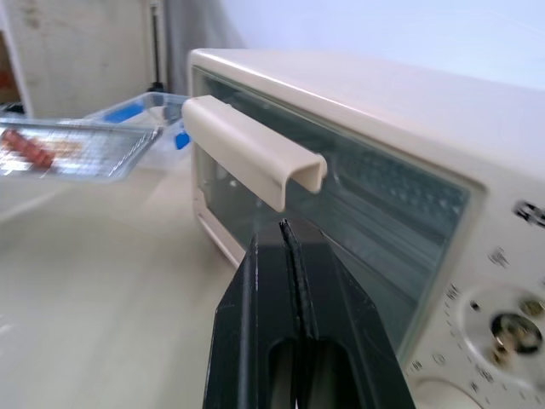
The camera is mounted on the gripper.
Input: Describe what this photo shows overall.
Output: A cream-coloured toaster oven with a glass door stands on a pale surface, with the dark fingers of a gripper in front of it. To the left are a shiny metal tray holding something reddish-brown and a clear plastic container with blue parts.
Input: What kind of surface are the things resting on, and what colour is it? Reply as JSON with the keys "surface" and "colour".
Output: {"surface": "smooth flat tabletop", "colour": "off-white"}
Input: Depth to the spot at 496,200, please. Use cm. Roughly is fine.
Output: 12
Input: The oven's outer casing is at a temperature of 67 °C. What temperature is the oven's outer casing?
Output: 67 °C
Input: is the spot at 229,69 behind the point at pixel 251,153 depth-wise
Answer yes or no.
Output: Yes
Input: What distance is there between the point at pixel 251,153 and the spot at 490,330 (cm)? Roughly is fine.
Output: 14
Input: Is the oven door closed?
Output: Yes, the oven door is closed.
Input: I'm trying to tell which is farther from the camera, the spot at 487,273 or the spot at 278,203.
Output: spot at 278,203
